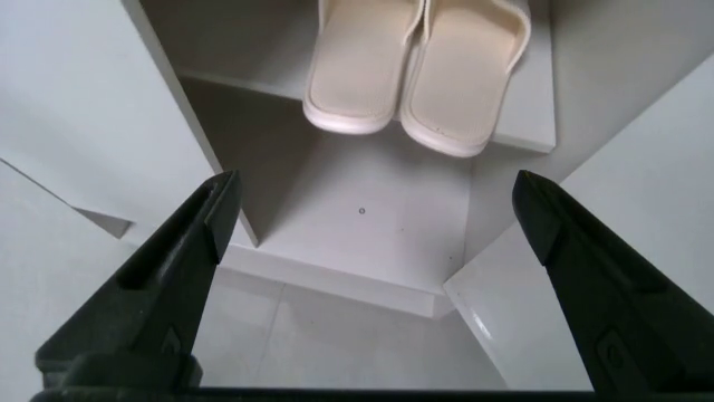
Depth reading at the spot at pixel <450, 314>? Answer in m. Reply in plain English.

Depth: 0.510 m.

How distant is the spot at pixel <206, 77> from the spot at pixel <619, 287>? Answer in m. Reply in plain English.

Just about 0.299 m.

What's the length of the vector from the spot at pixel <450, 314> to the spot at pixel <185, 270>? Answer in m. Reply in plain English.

My estimate is 0.479 m.

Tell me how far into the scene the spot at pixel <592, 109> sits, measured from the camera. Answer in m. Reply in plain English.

Maybe 0.230 m.

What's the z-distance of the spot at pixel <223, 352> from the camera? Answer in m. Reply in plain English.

The camera is 0.487 m from the spot at pixel <223, 352>.

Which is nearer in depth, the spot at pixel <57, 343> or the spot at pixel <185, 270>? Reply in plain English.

The spot at pixel <57, 343> sits closer.

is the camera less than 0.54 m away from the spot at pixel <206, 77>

yes

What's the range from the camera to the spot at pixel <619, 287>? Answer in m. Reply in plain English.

0.077 m or so.

